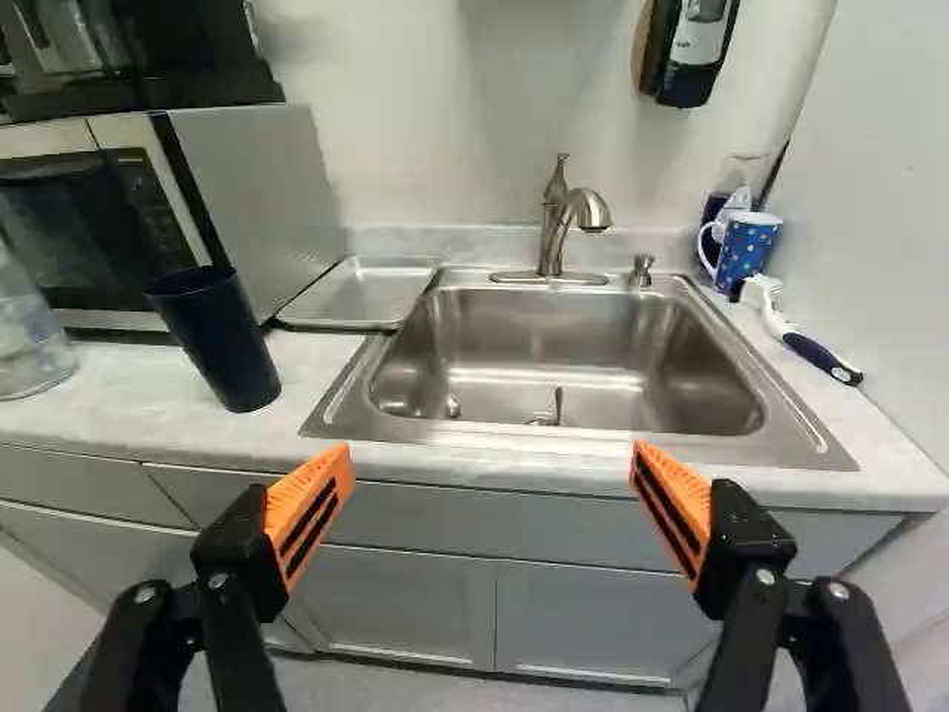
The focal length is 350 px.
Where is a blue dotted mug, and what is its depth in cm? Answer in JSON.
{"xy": [752, 230], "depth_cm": 64.0}
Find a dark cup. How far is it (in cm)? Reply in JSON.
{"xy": [202, 304], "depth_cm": 36.5}
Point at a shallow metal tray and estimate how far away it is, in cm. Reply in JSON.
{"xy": [366, 292], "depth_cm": 74.6}
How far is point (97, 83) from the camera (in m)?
0.414
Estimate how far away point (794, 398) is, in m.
0.472
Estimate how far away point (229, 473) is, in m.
0.432
